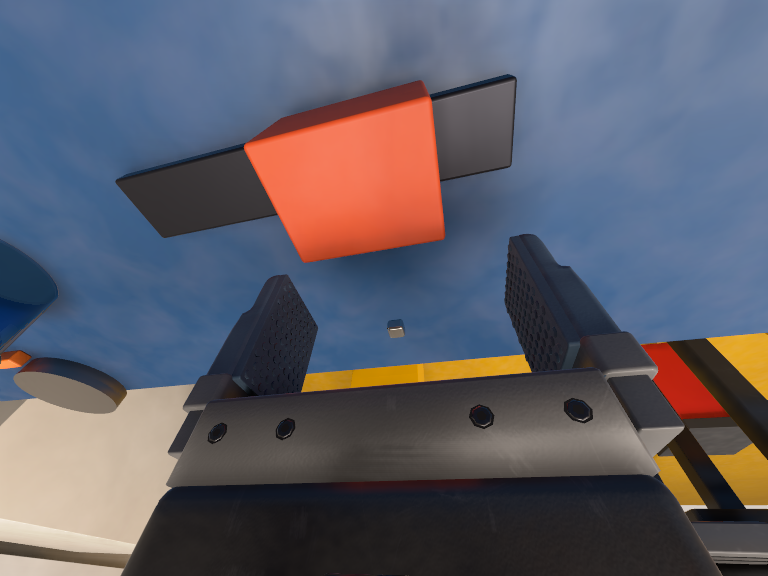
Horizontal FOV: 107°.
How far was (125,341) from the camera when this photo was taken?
0.951 ft

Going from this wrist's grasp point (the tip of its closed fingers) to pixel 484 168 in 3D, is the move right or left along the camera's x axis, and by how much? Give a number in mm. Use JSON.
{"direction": "right", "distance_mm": 46}

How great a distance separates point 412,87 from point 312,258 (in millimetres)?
83

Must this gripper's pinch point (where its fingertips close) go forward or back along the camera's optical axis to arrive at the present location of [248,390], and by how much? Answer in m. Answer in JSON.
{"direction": "back", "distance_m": 0.038}

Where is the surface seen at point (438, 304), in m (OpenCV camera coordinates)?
(0.045, 0.014, 0.234)

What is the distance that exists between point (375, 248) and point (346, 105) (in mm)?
60

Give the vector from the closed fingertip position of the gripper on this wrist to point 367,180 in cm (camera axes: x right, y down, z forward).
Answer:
(-1.3, -4.2, -2.0)

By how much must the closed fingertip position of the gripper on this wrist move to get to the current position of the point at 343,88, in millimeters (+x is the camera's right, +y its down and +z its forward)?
(-27, -98, 8)

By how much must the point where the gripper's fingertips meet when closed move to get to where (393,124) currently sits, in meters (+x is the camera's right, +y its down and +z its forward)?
(-0.004, -0.056, -0.034)

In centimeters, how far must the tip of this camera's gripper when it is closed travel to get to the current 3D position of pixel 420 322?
12.5

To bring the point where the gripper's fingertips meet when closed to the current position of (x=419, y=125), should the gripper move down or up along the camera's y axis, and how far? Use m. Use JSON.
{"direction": "up", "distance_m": 0.056}

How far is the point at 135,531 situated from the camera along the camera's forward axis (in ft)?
3.173

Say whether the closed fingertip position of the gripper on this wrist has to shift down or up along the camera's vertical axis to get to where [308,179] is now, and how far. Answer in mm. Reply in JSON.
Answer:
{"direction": "up", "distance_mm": 43}

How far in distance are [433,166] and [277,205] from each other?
0.215 feet

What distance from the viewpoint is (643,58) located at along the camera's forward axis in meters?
0.126

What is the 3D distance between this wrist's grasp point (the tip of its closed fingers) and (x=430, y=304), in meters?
0.109

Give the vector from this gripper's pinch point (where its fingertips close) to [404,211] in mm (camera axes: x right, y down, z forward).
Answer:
(2, -32, -12)

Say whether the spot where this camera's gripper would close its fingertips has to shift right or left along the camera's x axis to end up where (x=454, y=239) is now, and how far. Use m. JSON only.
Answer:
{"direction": "right", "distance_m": 0.041}

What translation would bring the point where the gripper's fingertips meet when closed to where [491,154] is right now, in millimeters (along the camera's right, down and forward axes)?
(48, -68, 13)

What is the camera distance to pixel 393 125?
3.85 inches
